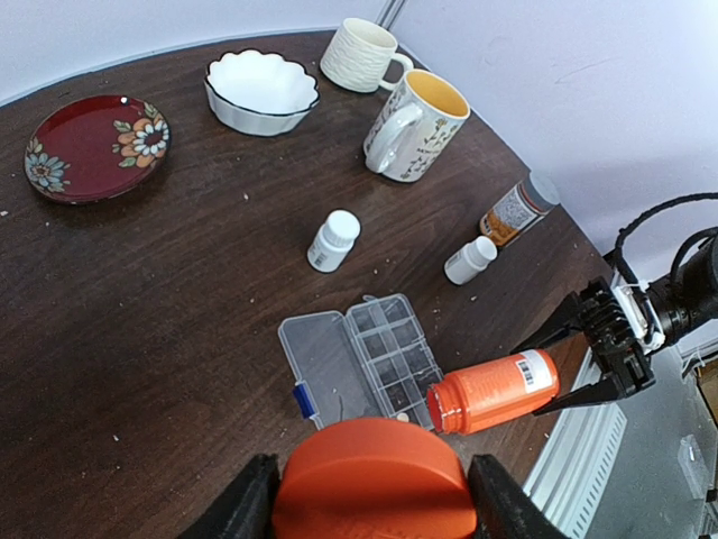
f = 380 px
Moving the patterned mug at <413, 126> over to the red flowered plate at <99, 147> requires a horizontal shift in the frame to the left.
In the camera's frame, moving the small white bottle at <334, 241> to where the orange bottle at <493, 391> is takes 4.9 inches right, 4.6 inches down and 2.0 inches back.
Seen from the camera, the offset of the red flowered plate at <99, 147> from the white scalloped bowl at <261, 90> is 5.4 inches left, 4.3 inches down and 5.1 inches back.
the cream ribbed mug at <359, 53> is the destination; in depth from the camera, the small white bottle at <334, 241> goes farther
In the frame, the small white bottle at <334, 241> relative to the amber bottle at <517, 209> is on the left.
